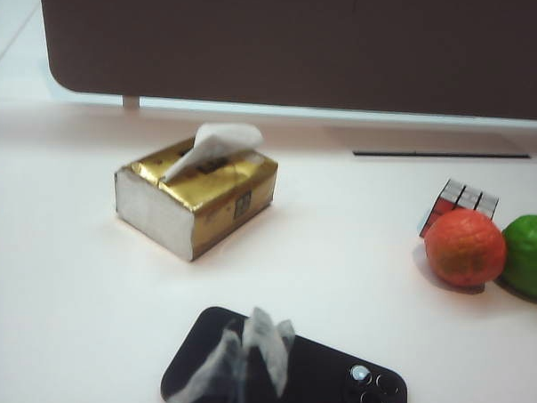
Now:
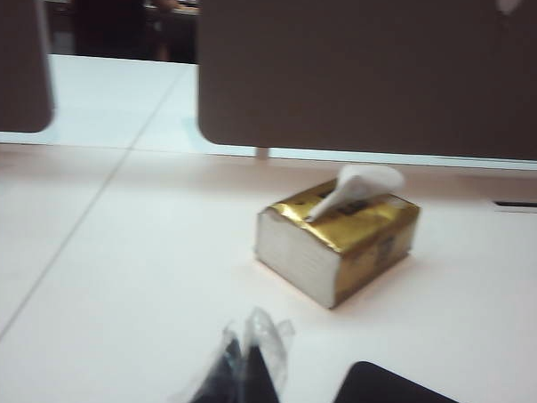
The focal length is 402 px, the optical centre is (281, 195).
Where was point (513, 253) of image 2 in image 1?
[359, 199]
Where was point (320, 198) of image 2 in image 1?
[178, 157]
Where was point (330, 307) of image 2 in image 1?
[190, 260]
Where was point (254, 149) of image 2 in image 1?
[122, 98]
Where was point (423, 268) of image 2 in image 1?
[283, 217]
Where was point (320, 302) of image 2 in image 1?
[181, 256]
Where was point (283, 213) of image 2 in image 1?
[139, 172]
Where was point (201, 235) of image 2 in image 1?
[57, 195]
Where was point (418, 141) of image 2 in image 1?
[289, 93]
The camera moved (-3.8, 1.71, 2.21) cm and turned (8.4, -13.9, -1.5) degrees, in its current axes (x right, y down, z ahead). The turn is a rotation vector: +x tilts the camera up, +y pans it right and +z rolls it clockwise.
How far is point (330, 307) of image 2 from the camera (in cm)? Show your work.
Match in image 1: (190, 260)
Lens distortion: small
With the camera's turn undone = (190, 260) rotated by (-8.4, 13.9, 1.5) degrees = (285, 319)
Parallax in x = 285 − 330 = -45 px
Pixels from centre = 285 − 281 = 4 px
Depth = (focal length × move right − pixels from centre × move ahead) ÷ parallax = (402 × (-3.8) − 4 × 2.21) ÷ (-45) = (-1527.6 − 8.84) ÷ (-45) = -1536.44 ÷ (-45) = 34.1 cm
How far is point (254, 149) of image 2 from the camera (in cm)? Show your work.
Match in image 1: (122, 98)
Lens distortion: small
With the camera's turn undone = (122, 98) rotated by (-8.4, 13.9, 1.5) degrees = (231, 160)
Parallax in x = 231 − 254 = -23 px
Pixels from centre = 231 − 281 = -50 px
Depth = (focal length × move right − pixels from centre × move ahead) ÷ parallax = (402 × (-3.8) − (-50) × 2.21) ÷ (-23) = (-1527.6 − (-110.5)) ÷ (-23) = -1417.1 ÷ (-23) = 61.6 cm
